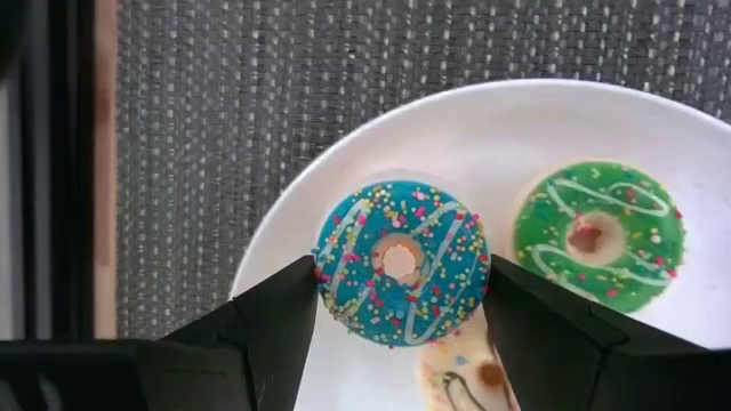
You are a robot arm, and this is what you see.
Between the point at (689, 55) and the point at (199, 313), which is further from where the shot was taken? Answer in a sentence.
The point at (199, 313) is the more distant one.
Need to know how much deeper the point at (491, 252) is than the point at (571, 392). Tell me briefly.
4.5 cm behind.
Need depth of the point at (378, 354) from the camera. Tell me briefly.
13.1 cm or so.
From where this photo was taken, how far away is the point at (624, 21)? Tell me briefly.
11.2 cm from the camera.
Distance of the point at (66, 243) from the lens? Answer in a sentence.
That's 14.8 cm.
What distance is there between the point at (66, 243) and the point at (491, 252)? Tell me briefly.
Around 16.3 cm, point to point.
